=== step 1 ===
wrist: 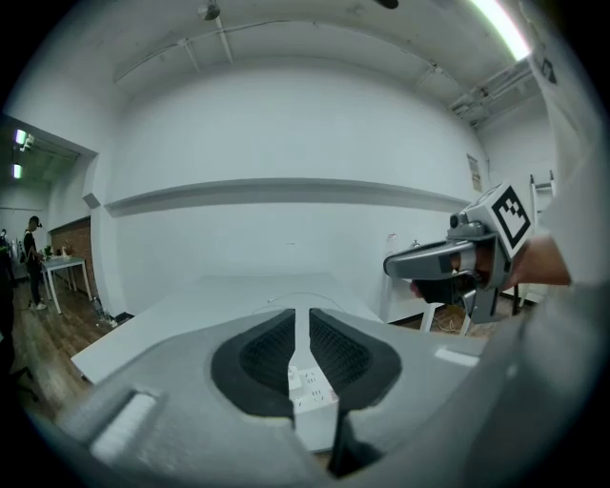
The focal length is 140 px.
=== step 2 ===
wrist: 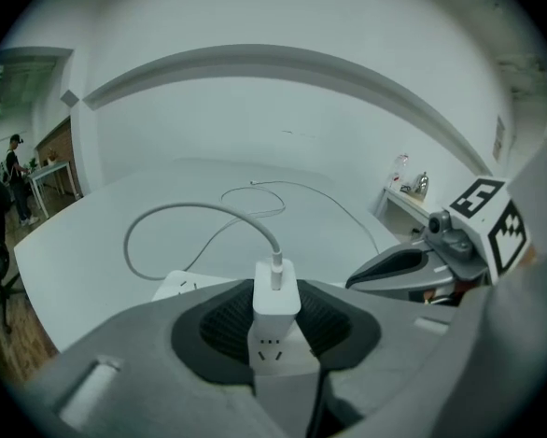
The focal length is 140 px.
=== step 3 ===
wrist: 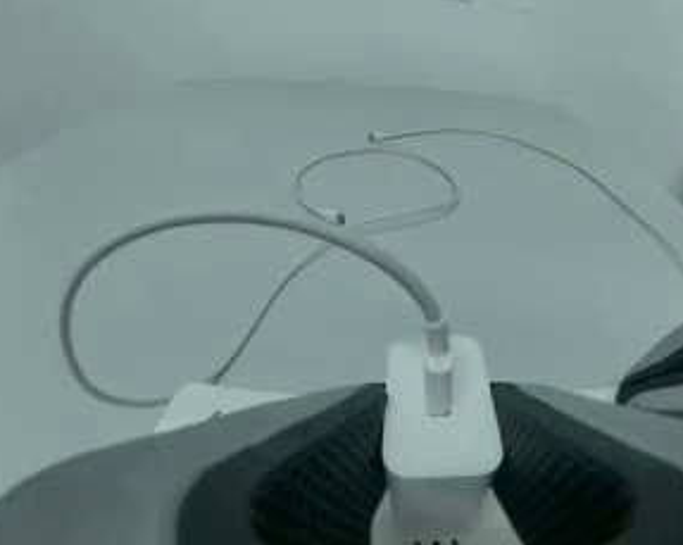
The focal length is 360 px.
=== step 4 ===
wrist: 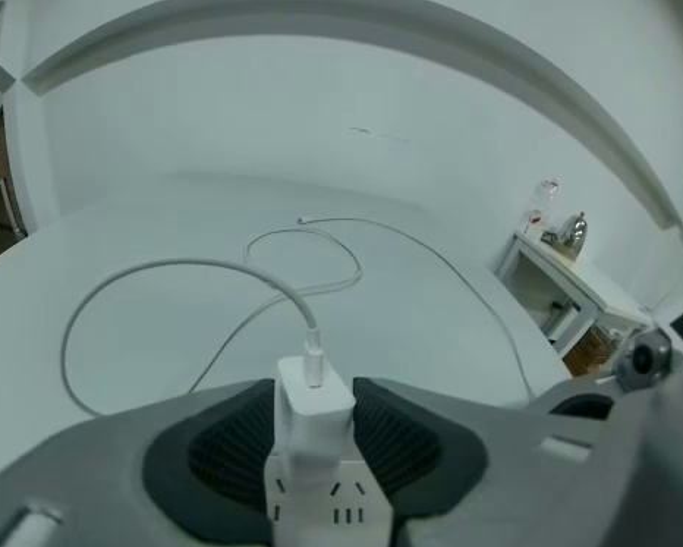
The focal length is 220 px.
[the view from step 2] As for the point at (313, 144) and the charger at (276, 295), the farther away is the point at (313, 144).
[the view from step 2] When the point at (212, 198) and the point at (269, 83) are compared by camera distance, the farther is the point at (269, 83).
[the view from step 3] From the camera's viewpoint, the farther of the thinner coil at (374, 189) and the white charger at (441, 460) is the thinner coil.
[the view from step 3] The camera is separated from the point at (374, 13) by 0.793 m.
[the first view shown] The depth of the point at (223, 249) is 1.123 m.
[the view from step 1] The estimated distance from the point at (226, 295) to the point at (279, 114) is 1.406 m.
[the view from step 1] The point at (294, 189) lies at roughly 1.157 m from the camera.
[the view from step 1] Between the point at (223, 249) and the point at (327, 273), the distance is 0.888 m.
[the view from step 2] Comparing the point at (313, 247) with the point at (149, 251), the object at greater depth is the point at (313, 247).
